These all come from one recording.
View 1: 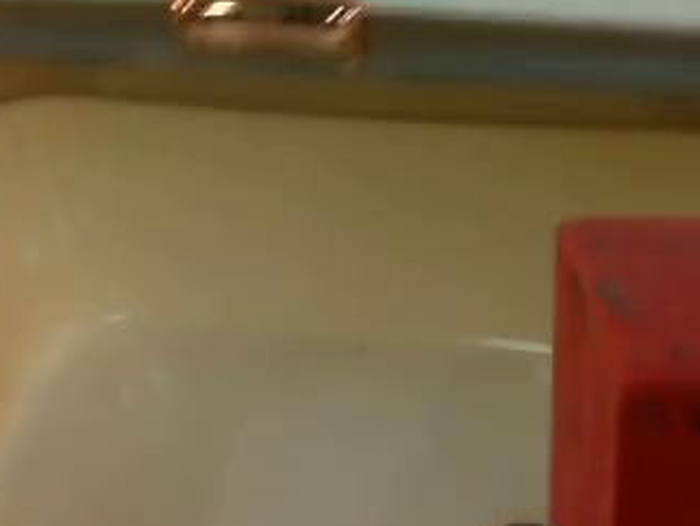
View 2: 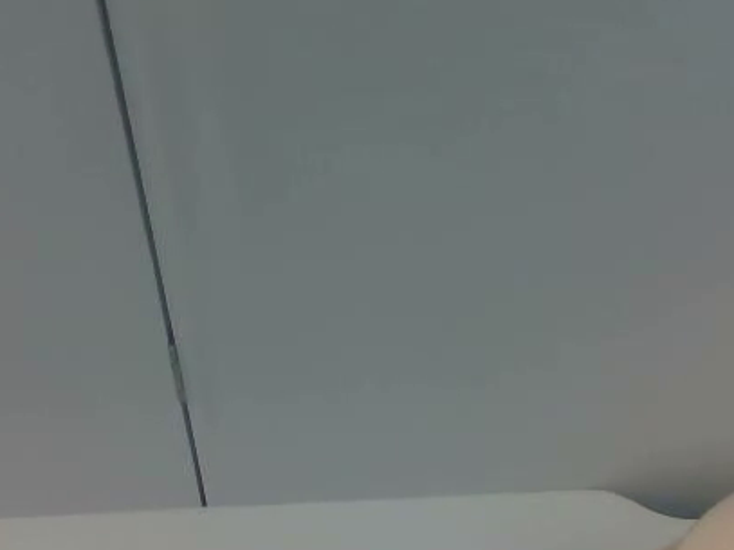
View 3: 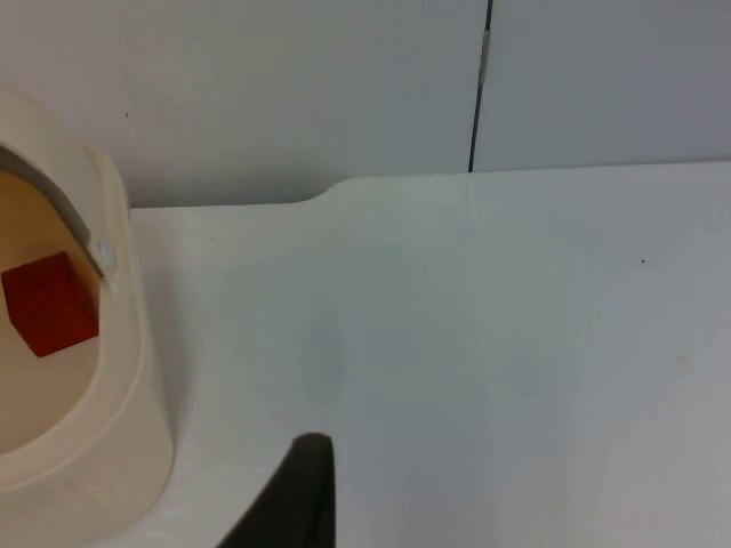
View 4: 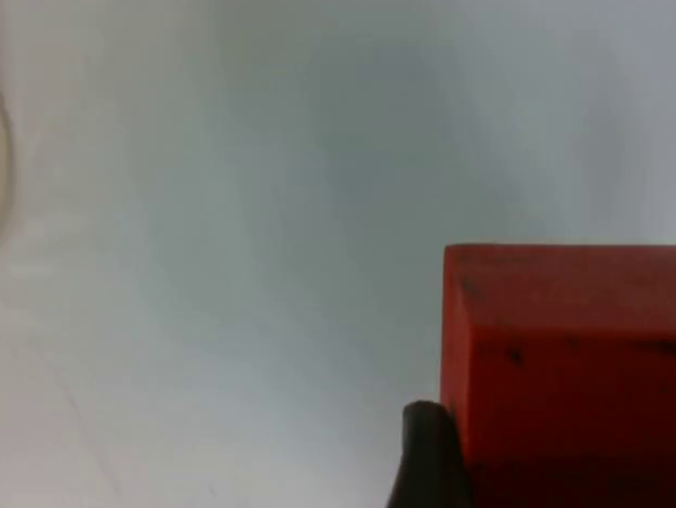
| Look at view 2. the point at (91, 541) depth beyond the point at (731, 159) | 12.9 cm |
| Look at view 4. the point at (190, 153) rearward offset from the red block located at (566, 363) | 15.6 cm |
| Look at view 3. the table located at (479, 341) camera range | 52.4 cm |
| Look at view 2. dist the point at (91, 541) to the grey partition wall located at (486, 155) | 36.4 cm |
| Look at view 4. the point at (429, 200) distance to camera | 23.7 cm |
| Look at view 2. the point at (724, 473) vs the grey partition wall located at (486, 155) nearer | the grey partition wall located at (486, 155) |
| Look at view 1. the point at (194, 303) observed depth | 55.9 cm |
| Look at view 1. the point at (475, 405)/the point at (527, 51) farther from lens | the point at (475, 405) |
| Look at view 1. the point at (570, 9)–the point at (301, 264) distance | 25.4 cm |
